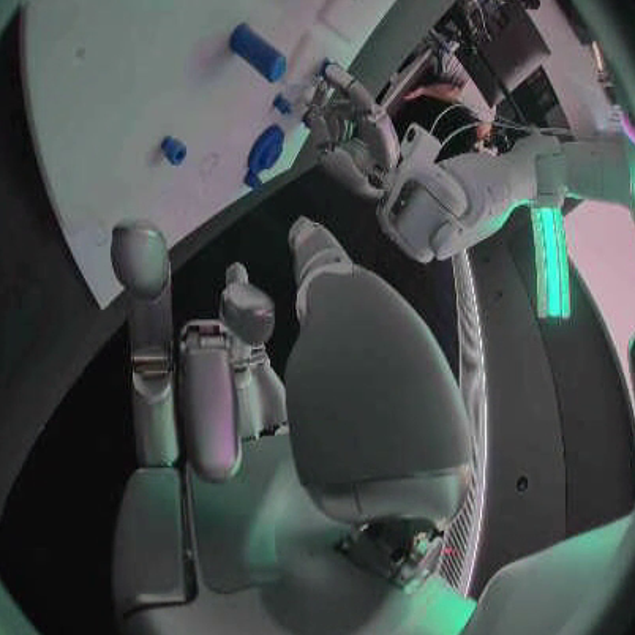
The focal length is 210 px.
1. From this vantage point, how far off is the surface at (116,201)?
3.5 inches
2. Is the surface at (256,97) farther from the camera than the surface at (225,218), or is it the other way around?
The surface at (225,218)
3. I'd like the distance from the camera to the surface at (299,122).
10.9 inches
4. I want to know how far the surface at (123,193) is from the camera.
3.6 inches
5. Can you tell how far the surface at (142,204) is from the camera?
4.7 inches
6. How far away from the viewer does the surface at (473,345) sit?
64.9 inches
